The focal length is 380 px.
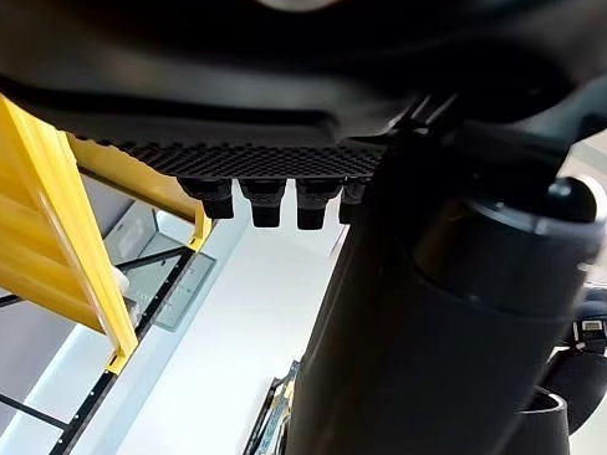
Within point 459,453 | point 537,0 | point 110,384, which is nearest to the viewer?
point 537,0

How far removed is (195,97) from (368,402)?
2.25 inches

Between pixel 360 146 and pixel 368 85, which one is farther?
pixel 360 146

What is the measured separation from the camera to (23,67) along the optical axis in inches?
1.95

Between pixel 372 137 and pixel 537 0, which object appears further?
pixel 372 137

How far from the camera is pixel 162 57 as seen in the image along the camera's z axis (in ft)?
0.158

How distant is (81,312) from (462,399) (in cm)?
91.2

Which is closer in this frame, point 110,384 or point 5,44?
point 5,44

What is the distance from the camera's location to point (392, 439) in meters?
0.067

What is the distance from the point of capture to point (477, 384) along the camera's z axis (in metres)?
0.060

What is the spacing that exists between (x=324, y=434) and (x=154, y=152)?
0.066m

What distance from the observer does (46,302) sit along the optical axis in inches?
32.34

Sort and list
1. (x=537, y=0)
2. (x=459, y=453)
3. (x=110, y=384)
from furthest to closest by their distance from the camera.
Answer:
(x=110, y=384)
(x=459, y=453)
(x=537, y=0)

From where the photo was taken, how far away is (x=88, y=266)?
1.840 ft

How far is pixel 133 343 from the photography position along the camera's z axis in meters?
0.859

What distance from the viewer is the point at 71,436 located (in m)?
0.740

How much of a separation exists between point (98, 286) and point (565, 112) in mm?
682

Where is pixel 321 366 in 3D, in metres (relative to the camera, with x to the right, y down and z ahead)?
(0.004, 0.027, 0.073)

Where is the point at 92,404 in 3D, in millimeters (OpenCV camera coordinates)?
(-456, 383, 782)

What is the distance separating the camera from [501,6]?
0.044m

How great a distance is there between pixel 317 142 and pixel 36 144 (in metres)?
0.415

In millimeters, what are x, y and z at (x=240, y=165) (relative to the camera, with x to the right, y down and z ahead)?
(-15, -14, 88)
